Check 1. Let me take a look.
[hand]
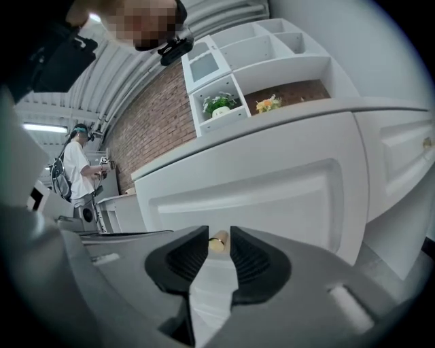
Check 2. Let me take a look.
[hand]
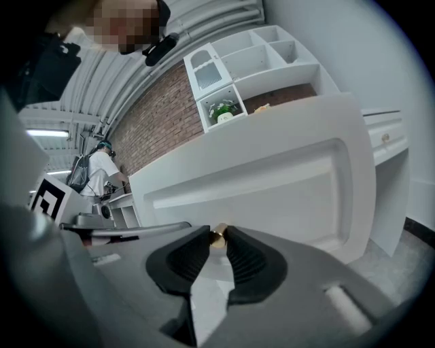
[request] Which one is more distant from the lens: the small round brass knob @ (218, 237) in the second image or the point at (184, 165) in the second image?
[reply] point at (184, 165) in the second image
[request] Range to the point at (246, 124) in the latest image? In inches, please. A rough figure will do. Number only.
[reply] 4
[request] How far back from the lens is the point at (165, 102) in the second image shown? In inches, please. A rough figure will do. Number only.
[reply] 45
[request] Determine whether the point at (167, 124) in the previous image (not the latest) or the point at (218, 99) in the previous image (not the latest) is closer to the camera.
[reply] point at (218, 99) in the previous image (not the latest)
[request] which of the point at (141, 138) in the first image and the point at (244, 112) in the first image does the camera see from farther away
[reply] point at (141, 138) in the first image
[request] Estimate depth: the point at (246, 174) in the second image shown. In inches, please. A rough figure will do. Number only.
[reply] 4
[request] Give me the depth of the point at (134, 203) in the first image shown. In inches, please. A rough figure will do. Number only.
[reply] 24
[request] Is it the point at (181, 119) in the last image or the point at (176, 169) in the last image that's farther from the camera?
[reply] point at (181, 119) in the last image
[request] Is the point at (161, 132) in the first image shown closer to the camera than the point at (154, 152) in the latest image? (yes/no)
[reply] yes
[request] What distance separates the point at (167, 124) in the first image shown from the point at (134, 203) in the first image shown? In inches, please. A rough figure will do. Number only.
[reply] 34
